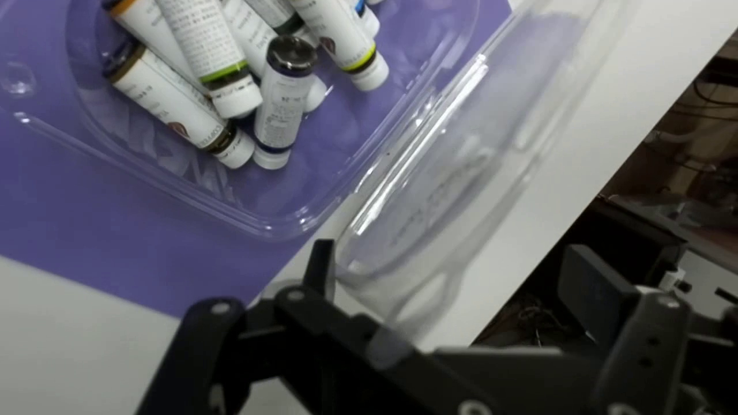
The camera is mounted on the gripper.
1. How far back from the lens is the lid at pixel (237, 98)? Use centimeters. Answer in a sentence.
The camera's distance to the lid at pixel (237, 98) comes out to 20.1 cm.
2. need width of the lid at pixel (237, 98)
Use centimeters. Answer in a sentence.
The lid at pixel (237, 98) has a width of 2.2 cm.
